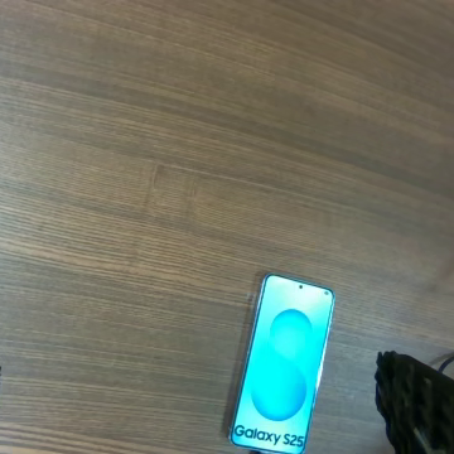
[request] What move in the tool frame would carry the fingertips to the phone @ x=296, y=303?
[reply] right 9.0 centimeters, down 14.5 centimeters and forward 22.4 centimeters
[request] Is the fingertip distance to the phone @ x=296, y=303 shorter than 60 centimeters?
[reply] yes
